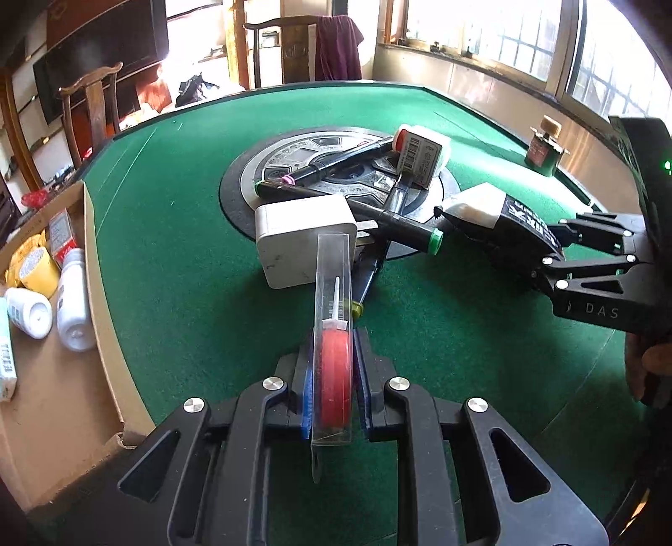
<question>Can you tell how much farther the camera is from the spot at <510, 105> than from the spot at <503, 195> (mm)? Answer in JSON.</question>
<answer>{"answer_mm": 664}</answer>
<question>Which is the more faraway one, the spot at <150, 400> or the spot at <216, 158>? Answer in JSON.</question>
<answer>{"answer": "spot at <216, 158>"}</answer>
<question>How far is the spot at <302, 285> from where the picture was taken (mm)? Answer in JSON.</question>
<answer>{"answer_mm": 151}</answer>
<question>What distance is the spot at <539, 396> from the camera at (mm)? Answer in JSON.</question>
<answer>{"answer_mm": 105}</answer>
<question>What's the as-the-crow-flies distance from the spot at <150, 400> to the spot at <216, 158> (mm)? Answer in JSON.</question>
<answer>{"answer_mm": 254}</answer>
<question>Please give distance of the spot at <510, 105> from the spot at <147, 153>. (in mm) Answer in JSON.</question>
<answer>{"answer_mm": 1401}</answer>
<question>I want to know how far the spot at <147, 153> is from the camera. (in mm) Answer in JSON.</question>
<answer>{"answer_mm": 288}</answer>
